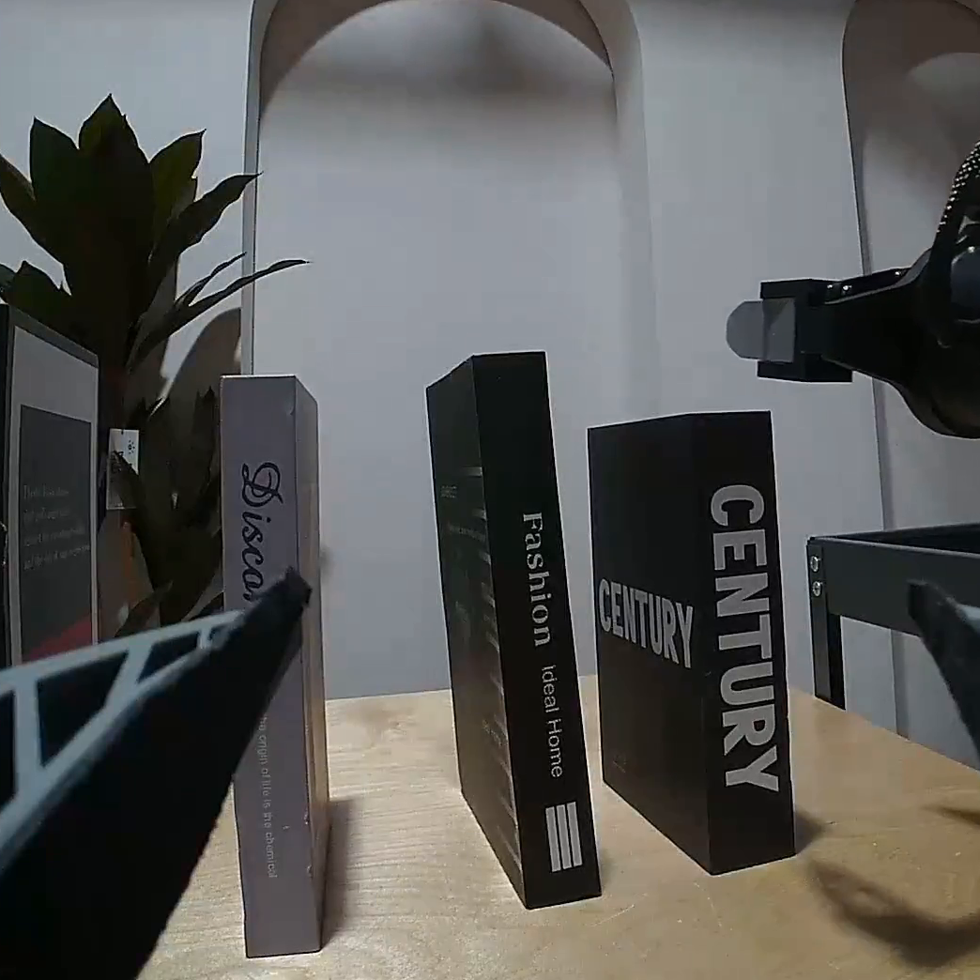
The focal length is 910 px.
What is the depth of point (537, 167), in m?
2.023
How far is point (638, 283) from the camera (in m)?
1.941
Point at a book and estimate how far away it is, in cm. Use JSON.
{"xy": [267, 408], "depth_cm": 37.2}
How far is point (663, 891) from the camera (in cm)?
40.1
